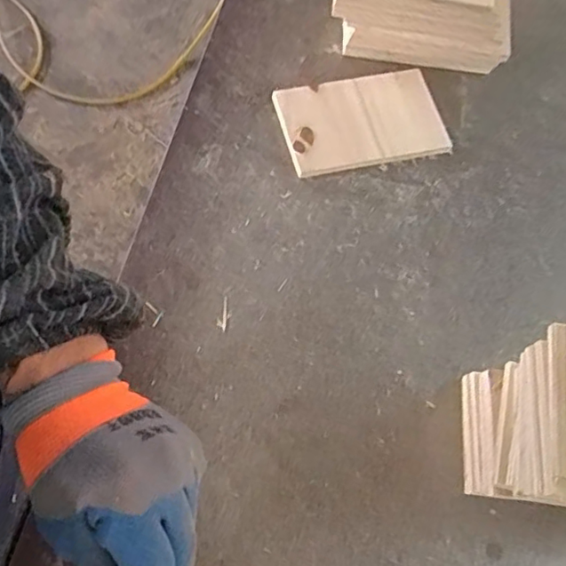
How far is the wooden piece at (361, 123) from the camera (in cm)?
67.2
